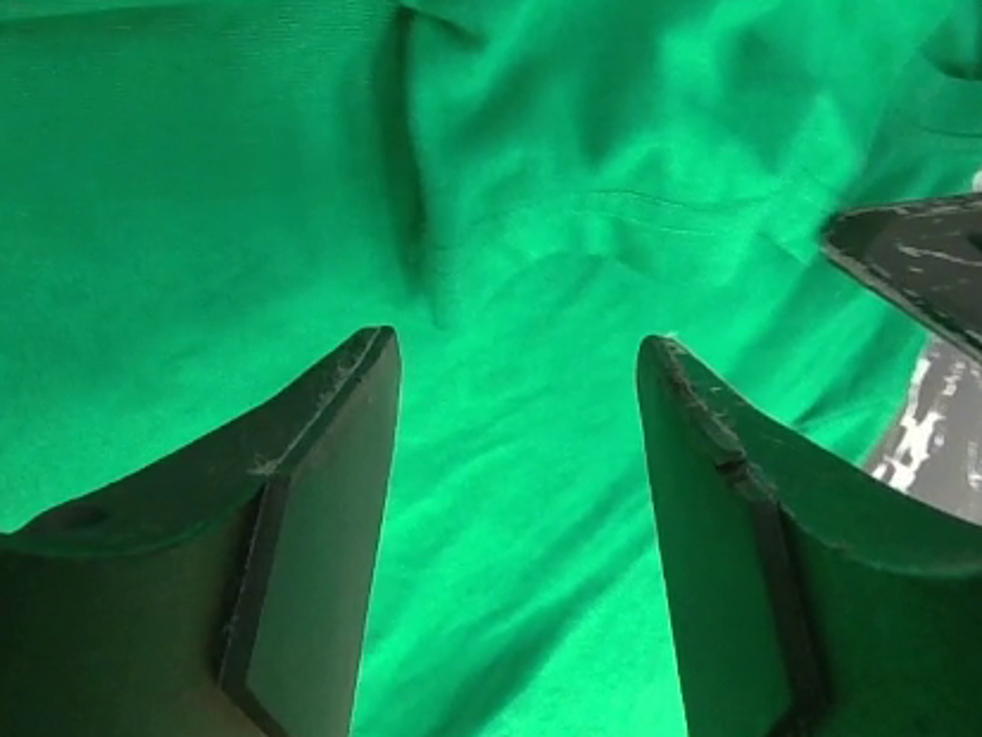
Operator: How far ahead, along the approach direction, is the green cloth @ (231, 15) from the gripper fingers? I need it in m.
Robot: About 0.033 m.
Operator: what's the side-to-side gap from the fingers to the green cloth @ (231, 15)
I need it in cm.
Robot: It comes to 4.3 cm left.
